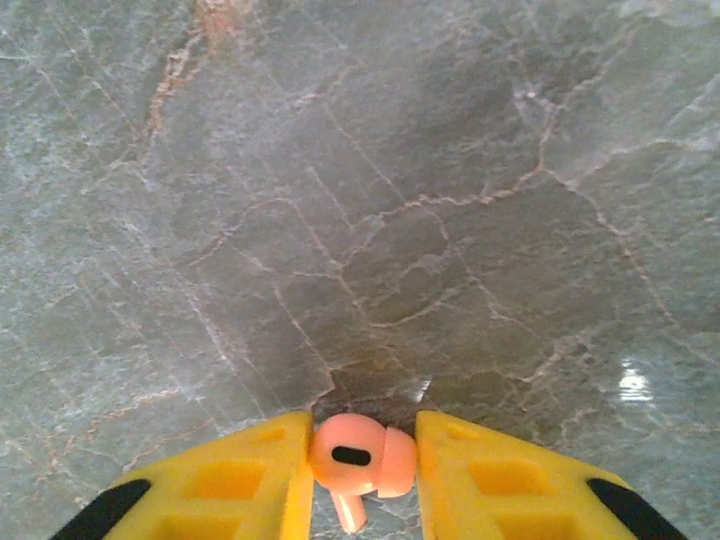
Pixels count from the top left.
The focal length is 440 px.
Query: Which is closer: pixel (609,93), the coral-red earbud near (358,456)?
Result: pixel (609,93)
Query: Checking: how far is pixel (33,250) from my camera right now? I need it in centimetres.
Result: approx. 10.5 centimetres
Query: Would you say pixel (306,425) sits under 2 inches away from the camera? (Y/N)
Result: N
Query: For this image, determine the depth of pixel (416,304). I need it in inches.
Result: approx. 3.3 inches
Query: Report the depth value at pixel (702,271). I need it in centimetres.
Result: approx. 6.8 centimetres
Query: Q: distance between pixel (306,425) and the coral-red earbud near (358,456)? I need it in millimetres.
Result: approx. 13 millimetres
